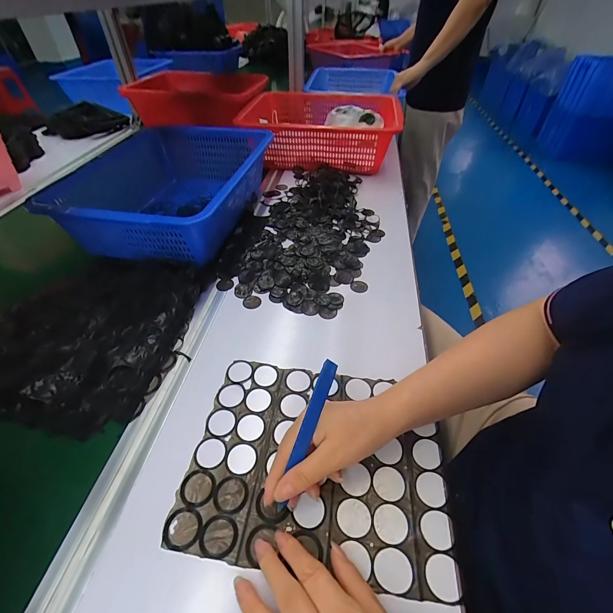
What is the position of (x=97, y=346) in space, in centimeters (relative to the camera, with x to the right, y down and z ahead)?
(-27.5, 5.2, 41.3)

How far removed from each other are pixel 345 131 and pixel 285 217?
0.24 m

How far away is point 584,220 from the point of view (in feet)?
6.46

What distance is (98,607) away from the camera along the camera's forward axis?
0.25m

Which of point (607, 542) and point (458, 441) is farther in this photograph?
point (458, 441)

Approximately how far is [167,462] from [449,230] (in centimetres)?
203.5

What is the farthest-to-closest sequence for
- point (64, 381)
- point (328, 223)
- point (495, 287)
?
point (495, 287)
point (328, 223)
point (64, 381)

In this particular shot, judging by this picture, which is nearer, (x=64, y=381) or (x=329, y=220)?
(x=64, y=381)

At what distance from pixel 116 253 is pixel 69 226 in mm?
75

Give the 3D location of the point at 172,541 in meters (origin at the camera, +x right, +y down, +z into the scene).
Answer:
(-0.118, 0.206, 0.275)

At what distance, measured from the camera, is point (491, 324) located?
0.35 meters

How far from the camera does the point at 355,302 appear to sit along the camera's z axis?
19.02 inches

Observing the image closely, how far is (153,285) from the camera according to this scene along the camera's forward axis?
480 mm

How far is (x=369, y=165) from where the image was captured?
0.76 m

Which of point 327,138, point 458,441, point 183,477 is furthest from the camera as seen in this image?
point 327,138

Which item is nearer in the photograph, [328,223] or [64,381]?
[64,381]

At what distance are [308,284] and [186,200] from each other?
38.8 centimetres

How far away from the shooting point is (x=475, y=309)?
1.47 meters

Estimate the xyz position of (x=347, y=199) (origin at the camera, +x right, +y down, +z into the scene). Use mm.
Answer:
(88, -232, 677)

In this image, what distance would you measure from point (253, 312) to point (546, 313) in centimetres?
35.7

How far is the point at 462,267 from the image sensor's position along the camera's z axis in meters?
1.66

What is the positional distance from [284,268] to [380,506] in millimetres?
356

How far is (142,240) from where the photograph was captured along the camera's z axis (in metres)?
0.49
